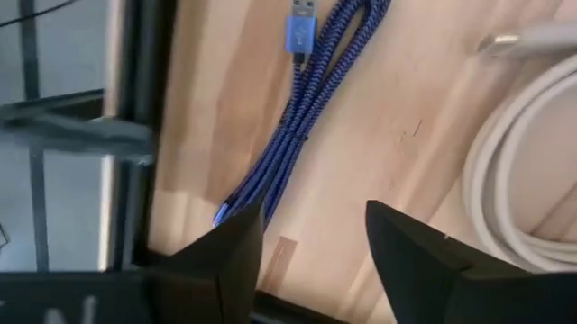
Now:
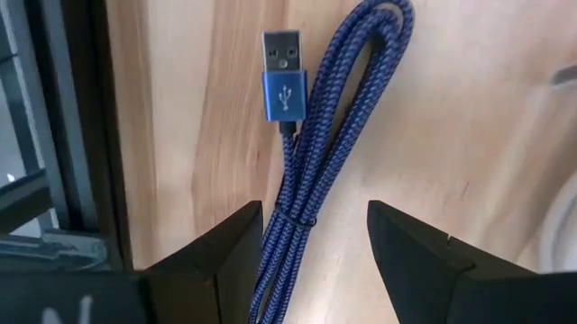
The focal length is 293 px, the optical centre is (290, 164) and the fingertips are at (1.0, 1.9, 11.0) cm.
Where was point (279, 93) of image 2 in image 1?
[296, 31]
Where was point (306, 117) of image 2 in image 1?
[312, 52]
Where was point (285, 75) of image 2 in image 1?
[302, 19]
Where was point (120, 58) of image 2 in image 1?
out of view
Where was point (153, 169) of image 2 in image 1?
[191, 86]
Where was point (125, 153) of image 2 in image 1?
[174, 64]
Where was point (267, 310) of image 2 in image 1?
[260, 209]
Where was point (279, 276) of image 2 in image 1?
[273, 180]
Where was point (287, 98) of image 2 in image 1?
[301, 36]
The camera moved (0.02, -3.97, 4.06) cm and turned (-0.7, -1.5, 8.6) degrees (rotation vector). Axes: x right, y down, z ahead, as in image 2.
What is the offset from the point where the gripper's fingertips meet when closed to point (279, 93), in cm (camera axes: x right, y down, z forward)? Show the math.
Same point in image 1: (296, 31)
Lens distortion: small
With the camera's turn undone = (296, 31) rotated by (0.7, 1.5, -8.6) degrees = (283, 27)
Disparity in y = 27 - 93 = -66 px
Pixels from centre = 27 - 164 = -137 px
Depth = (focal length × move down - pixels from centre × move ahead) / disparity = (293 × (-3.97) - (-137) × 4.06) / (-66) = (-1163.21 - (-556.22)) / (-66) = -606.99 / (-66) = 9.2 cm
Right of the camera = (x - centre x) × depth / focal length = (279 - 290) × 9.2 / 293 = -0.3 cm
Down from the camera = (y - centre y) × depth / focal length = (93 - 164) × 9.2 / 293 = -2.2 cm
Offset = (right, down, depth) - fingertips = (-0.3, -2.2, 9.2) - (1.0, 1.9, 11.0) = (-1.3, -4.1, -1.8) cm
If I closed now, would that point be between the fingertips? no
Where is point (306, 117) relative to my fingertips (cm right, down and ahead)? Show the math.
Same point in image 1: (312, 52)
Lens distortion: small
With the camera's turn undone = (312, 52) rotated by (0.7, 1.5, -8.6) degrees = (302, 45)
Disparity in y = 45 - 117 = -72 px
Pixels from centre = 45 - 164 = -119 px
Depth = (focal length × move down - pixels from centre × move ahead) / disparity = (293 × (-3.97) - (-119) × 4.06) / (-72) = (-1163.21 - (-483.14)) / (-72) = -680.07 / (-72) = 9.4 cm
Right of the camera = (x - centre x) × depth / focal length = (306 - 290) × 9.4 / 293 = 0.5 cm
Down from the camera = (y - centre y) × depth / focal length = (117 - 164) × 9.4 / 293 = -1.5 cm
Offset = (right, down, depth) - fingertips = (0.5, -1.5, 9.4) - (1.0, 1.9, 11.0) = (-0.5, -3.4, -1.6) cm
If I closed now, would that point be between the fingertips? no
